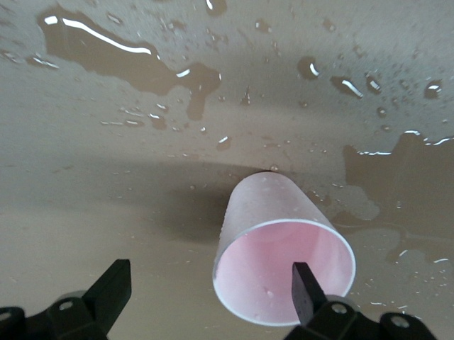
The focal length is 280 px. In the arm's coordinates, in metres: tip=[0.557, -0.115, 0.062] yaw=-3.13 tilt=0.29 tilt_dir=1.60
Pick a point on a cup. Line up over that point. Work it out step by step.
Cup: pixel (273, 229)
Where the gripper would land: (211, 276)
Gap right in the image ≈ 0.046 m
Gap up in the image ≈ -0.007 m (measured in the arm's xy plane; from this camera angle, the point appears above the landing spot)
Image right, in the arm's axes = (cos(yaw), sin(yaw)) = (cos(-3.13), sin(-3.13)) = (-1.000, -0.012)
Image up, in the arm's axes = (-sin(yaw), cos(yaw)) = (0.012, -1.000)
Move = gap right × image right + gap up × image up = 0.046 × (-1.000, -0.012) + (-0.007) × (0.012, -1.000) = (-0.046, 0.006) m
New position = tip + move = (0.557, -0.115) + (-0.046, 0.006) = (0.511, -0.109) m
Length of the move = √((-0.046)² + 0.006²) = 0.046 m
Lined up already (within 0.02 m)? 0.046 ≥ 0.02, so no
